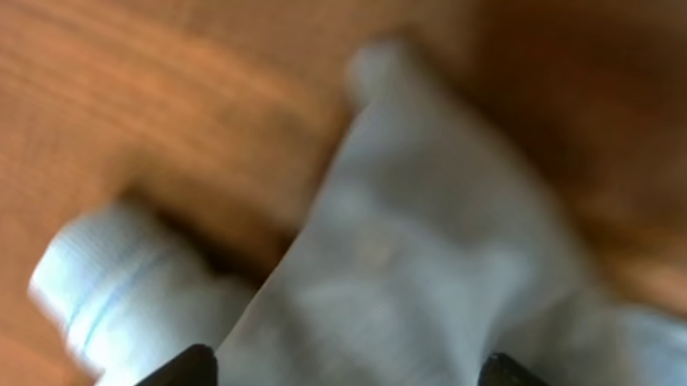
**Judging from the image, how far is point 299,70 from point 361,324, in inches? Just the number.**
2.4

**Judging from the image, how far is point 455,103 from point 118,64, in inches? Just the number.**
3.5

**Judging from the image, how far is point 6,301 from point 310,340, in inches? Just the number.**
6.3

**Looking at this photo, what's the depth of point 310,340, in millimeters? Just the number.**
114

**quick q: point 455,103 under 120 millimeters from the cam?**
Yes

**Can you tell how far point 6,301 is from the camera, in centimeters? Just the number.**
19.4

